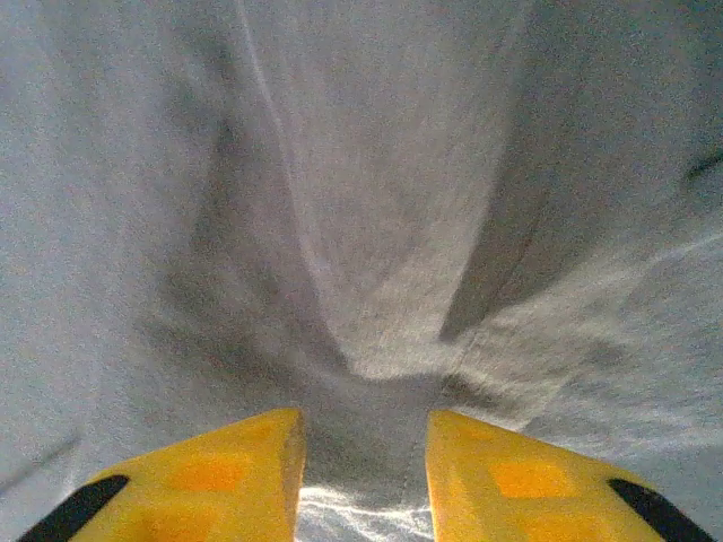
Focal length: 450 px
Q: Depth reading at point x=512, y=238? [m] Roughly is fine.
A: 0.09 m
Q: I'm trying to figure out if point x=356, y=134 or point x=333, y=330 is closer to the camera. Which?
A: Point x=356, y=134
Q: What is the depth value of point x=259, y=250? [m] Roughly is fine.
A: 0.10 m
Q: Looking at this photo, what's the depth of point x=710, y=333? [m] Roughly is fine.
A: 0.09 m
